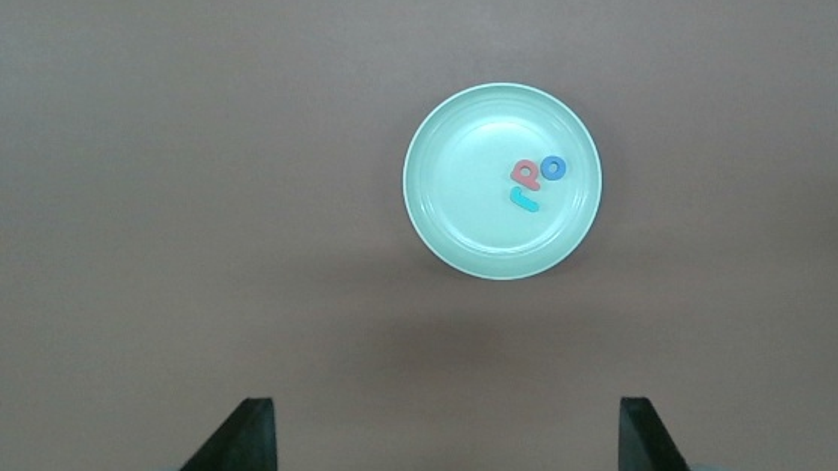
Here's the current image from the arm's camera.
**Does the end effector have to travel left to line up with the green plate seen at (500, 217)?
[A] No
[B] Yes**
[A] No

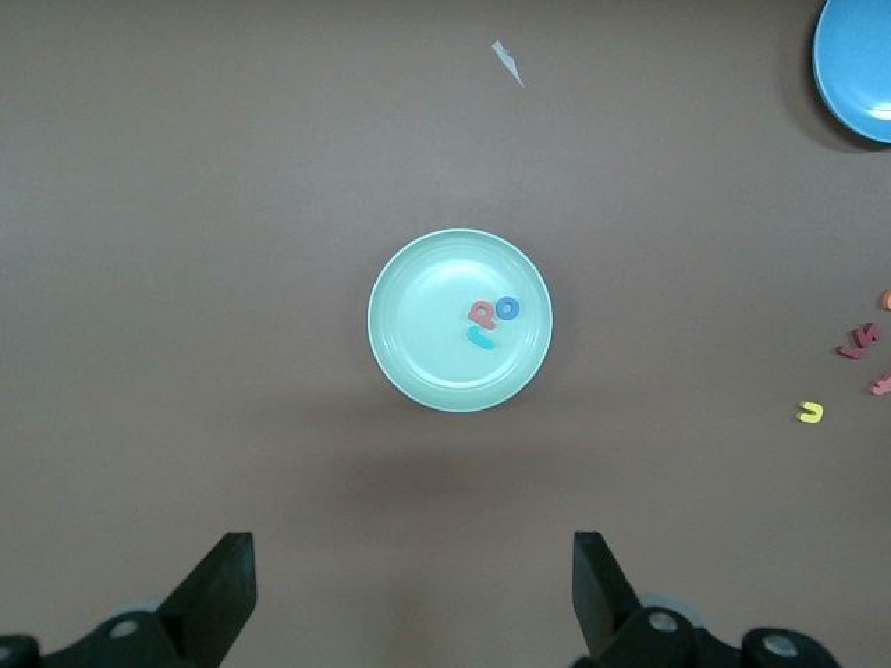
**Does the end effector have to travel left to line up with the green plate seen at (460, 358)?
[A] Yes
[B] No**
[B] No

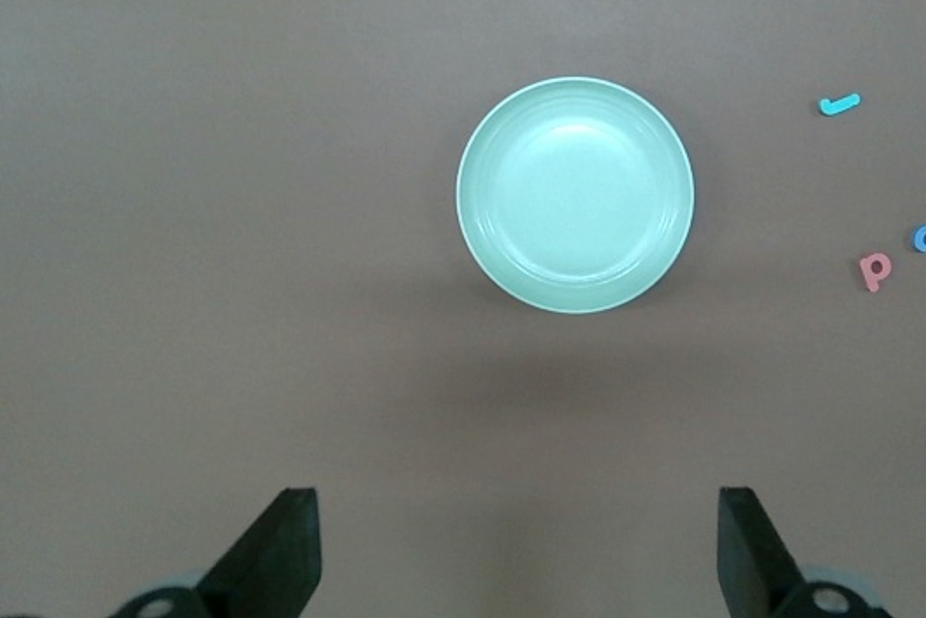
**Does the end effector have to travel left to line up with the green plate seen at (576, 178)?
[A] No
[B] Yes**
[A] No

